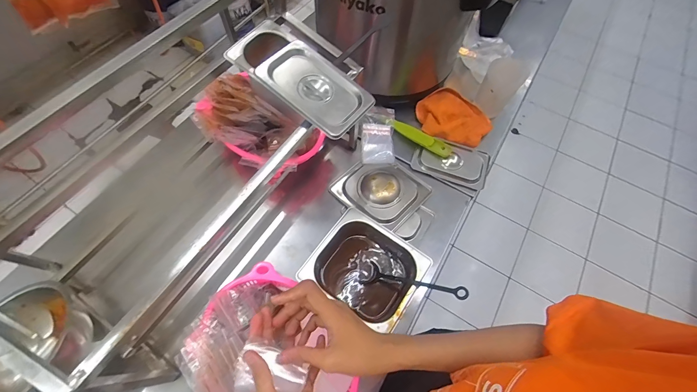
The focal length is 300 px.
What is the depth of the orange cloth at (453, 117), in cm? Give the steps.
Endpoints: (418, 101), (479, 144)
Actual span ≈ 18.4 cm
Span in pixels = √((479 - 418)² + (144 - 101)²) = 75 px
Depth = focal length · actual span / span in pixels = 300 · 18.4 / 75 = 73.6 cm
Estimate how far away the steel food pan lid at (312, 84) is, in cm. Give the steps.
Endpoints: (269, 57), (356, 122)
Actual span ≈ 17.3 cm
Span in pixels = √((356 - 269)² + (122 - 57)²) = 109 px
Depth = focal length · actual span / span in pixels = 300 · 17.3 / 109 = 47.6 cm
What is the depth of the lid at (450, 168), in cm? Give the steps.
Endpoints: (414, 151), (487, 174)
Actual span ≈ 17.7 cm
Span in pixels = √((487 - 414)² + (174 - 151)²) = 77 px
Depth = focal length · actual span / span in pixels = 300 · 17.7 / 77 = 69.0 cm
